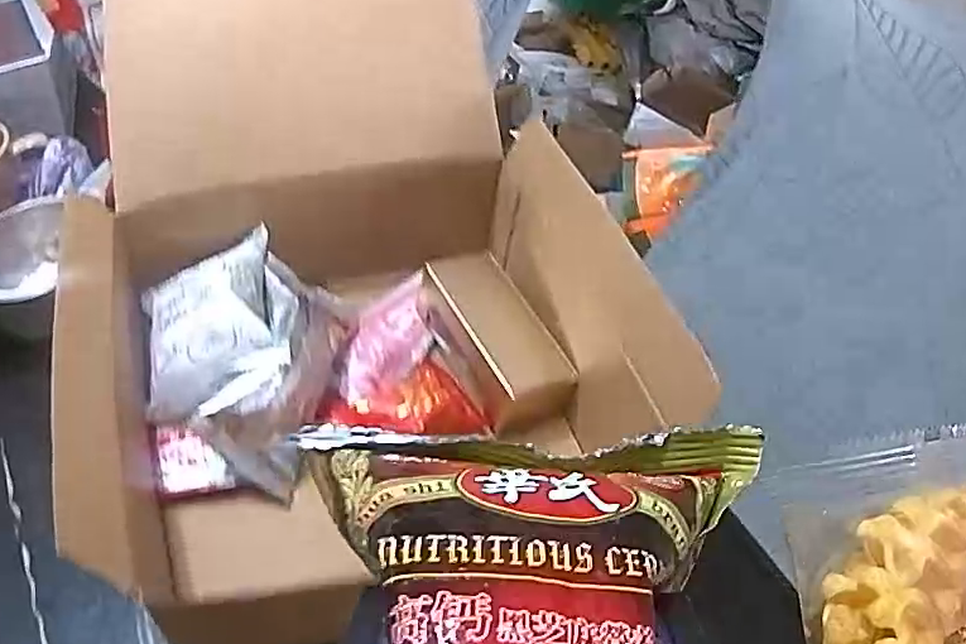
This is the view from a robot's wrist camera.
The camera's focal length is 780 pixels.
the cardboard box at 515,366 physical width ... 50mm.
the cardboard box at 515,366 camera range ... 405mm.
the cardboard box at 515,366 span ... 108mm.
